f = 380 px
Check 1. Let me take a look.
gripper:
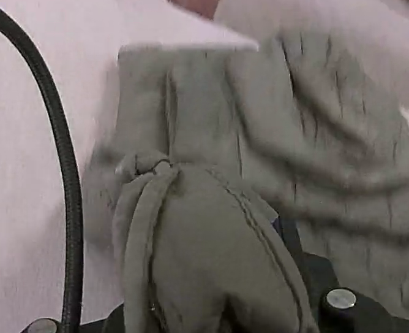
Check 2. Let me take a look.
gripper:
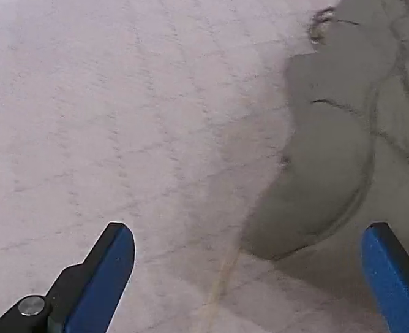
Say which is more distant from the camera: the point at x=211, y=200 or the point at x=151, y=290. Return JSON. {"estimate": "point at x=211, y=200"}
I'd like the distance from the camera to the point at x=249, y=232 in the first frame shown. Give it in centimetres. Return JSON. {"estimate_cm": 8.2}
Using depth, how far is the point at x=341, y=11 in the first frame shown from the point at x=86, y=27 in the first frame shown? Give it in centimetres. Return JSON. {"estimate_cm": 52.3}
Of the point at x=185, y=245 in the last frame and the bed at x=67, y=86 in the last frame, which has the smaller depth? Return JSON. {"estimate": "point at x=185, y=245 in the last frame"}
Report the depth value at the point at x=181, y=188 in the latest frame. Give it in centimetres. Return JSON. {"estimate_cm": 24.3}
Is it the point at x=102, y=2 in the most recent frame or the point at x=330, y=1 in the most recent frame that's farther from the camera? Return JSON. {"estimate": "point at x=330, y=1 in the most recent frame"}
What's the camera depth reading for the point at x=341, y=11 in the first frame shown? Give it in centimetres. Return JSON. {"estimate_cm": 71.4}
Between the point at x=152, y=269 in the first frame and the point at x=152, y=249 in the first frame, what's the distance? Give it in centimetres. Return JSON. {"estimate_cm": 0.4}
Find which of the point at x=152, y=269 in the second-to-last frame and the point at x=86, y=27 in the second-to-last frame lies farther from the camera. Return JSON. {"estimate": "point at x=86, y=27 in the second-to-last frame"}
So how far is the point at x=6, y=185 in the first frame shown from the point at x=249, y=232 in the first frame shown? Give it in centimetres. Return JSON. {"estimate_cm": 31.9}
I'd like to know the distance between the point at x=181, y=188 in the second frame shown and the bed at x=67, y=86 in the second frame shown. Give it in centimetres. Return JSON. {"estimate_cm": 12.3}
